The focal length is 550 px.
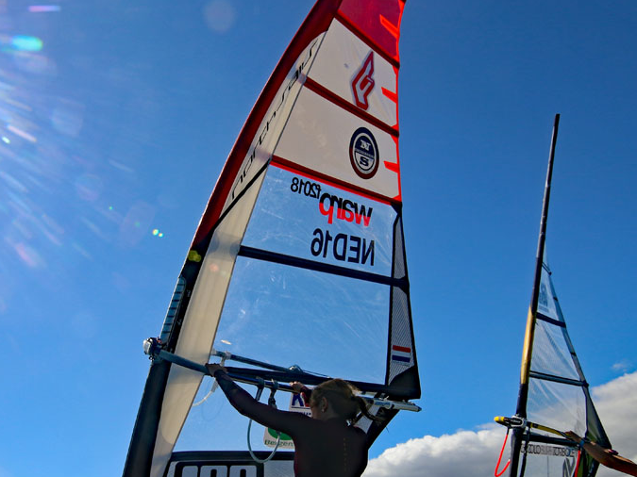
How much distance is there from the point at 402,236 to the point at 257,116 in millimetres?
2403

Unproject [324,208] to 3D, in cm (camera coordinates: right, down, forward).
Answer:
(4, -29, 572)

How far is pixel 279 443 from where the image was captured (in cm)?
471

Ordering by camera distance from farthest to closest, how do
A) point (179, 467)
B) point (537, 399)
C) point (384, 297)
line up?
point (537, 399), point (384, 297), point (179, 467)

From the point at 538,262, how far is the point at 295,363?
4764 mm

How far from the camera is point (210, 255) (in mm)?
4591

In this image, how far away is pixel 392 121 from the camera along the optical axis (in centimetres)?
695

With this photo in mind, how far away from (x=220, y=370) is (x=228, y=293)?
98 cm

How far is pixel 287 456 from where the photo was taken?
4748 millimetres

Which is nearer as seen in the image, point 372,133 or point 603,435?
point 372,133

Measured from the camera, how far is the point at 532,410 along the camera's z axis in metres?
7.45

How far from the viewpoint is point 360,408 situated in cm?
347

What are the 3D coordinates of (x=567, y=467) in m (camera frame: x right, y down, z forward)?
(3.37, 3.14, 7.71)

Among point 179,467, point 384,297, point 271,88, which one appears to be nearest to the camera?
point 179,467

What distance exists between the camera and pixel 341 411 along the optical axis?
3.41 metres

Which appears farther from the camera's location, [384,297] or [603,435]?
[603,435]

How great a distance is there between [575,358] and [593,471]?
1662mm

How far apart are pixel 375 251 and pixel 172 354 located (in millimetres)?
2756

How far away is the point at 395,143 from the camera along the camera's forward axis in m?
6.88

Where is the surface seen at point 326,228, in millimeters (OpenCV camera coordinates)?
(57, -92, 5691)

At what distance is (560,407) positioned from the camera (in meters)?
8.10

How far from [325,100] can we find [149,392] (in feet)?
11.5

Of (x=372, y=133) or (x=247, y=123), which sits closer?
(x=247, y=123)
